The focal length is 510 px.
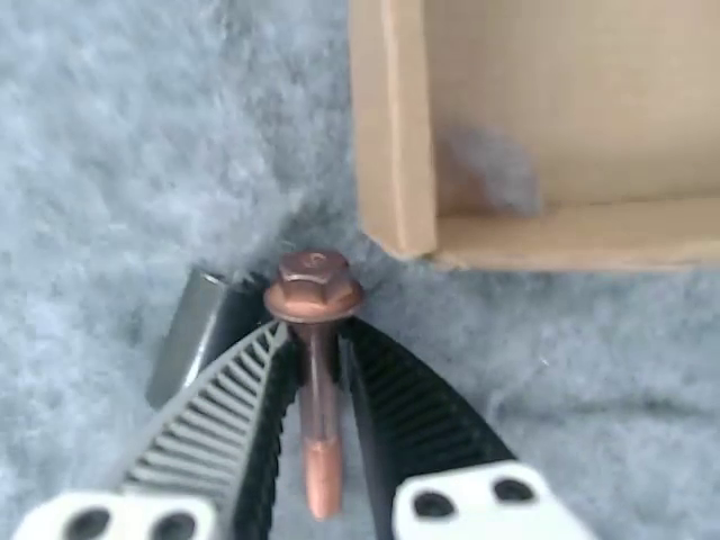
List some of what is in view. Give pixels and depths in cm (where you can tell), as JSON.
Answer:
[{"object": "bolt", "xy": [313, 291], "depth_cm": 10.5}, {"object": "cardboard box", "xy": [394, 136]}]

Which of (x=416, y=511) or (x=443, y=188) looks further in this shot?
(x=443, y=188)

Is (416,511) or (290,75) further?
(290,75)

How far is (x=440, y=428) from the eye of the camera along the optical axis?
90 millimetres

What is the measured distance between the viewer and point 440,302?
0.130m

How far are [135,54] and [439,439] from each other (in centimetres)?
9.9

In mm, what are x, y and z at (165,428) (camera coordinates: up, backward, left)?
(-27, -88, 32)

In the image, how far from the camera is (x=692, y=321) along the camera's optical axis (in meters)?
0.138

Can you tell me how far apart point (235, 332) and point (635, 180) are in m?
0.106

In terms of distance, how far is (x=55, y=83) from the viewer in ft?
0.358

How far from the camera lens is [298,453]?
0.434ft

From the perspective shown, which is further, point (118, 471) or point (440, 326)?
point (440, 326)

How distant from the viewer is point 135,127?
0.113 meters

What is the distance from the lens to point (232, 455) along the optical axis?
83mm

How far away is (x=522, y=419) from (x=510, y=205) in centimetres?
6.0

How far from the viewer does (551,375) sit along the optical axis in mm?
139

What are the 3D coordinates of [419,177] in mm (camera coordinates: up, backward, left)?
(15, -82, -11)

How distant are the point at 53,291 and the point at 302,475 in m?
0.078
